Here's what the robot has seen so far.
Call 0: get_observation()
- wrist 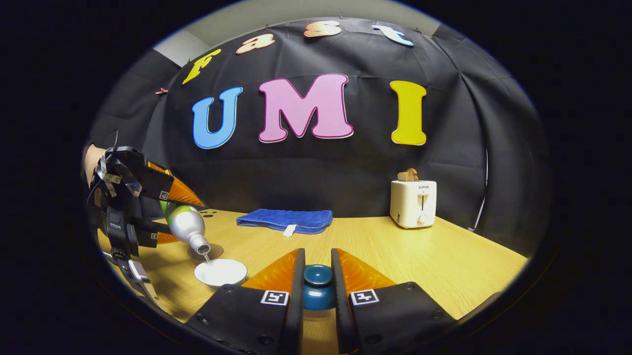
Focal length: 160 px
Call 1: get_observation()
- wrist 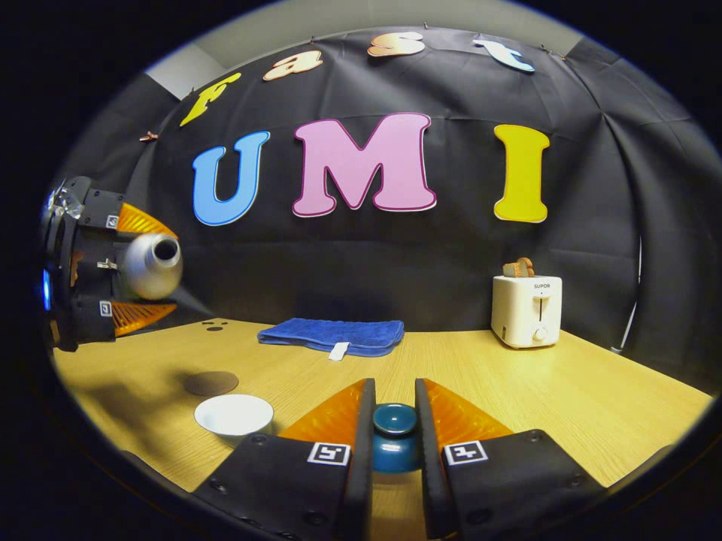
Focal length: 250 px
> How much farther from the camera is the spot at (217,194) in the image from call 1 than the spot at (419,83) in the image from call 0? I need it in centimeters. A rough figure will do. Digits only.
22
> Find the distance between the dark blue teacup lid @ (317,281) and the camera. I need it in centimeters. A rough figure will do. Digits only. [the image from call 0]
10
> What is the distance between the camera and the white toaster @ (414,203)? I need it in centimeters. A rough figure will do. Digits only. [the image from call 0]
44
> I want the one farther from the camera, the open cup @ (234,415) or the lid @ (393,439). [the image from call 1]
open cup
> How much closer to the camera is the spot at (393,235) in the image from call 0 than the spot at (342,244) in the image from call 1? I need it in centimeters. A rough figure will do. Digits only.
23
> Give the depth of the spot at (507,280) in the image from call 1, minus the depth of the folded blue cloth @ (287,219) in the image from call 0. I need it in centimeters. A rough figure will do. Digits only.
-13
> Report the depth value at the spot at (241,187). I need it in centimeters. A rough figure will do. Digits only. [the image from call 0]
71
